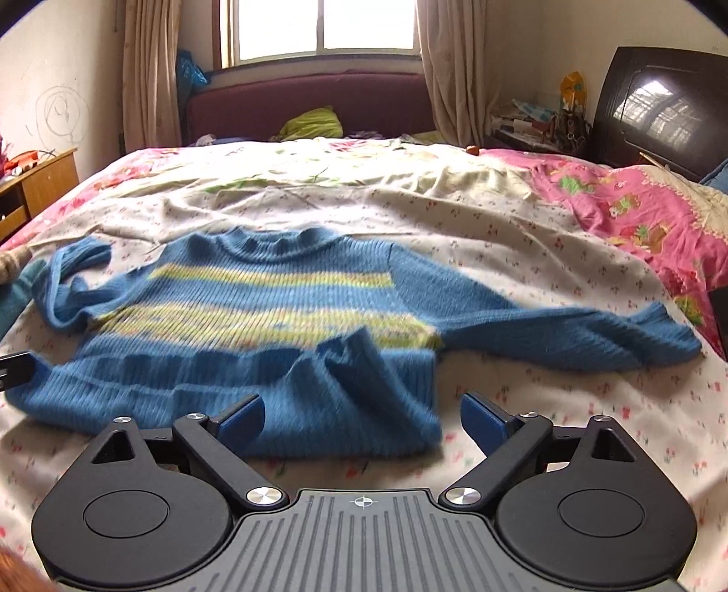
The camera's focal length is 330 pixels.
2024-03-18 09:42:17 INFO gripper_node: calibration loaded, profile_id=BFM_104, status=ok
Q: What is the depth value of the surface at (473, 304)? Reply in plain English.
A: 300 millimetres or so.
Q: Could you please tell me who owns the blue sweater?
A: I can't tell from the photo who owns the sweater.
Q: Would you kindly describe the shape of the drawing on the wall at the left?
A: It is a roughly round scribble of looping lines.
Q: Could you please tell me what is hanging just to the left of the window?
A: A beige curtain.
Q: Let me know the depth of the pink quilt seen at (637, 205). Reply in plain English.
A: About 481 millimetres.
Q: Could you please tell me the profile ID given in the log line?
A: BFM_104
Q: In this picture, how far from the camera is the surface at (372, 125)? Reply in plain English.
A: About 1841 millimetres.
